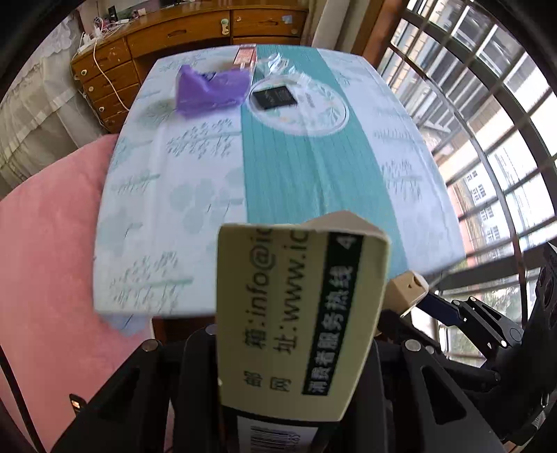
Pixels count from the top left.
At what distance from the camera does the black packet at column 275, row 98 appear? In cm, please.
About 34.5 centimetres.
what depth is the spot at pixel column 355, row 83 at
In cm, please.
About 40.9 centimetres.
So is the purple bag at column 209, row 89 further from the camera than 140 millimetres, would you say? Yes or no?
Yes.
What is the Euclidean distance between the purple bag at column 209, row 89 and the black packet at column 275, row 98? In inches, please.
About 5.2 inches.
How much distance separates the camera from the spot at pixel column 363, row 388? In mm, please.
About 49 millimetres.
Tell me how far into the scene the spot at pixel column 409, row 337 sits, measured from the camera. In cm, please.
About 10.7 centimetres.
